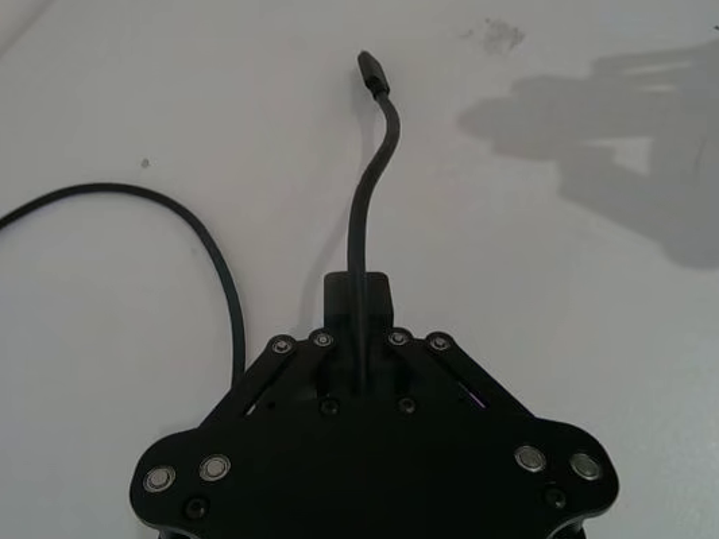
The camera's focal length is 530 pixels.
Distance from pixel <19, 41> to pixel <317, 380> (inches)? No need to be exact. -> ~14 in.
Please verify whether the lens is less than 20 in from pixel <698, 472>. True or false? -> True.
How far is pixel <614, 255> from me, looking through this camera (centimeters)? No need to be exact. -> ~24 cm.
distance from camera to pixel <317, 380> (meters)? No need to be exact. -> ~0.15 m.
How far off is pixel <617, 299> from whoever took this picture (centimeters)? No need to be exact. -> ~23 cm.
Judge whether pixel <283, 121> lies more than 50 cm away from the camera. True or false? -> False.
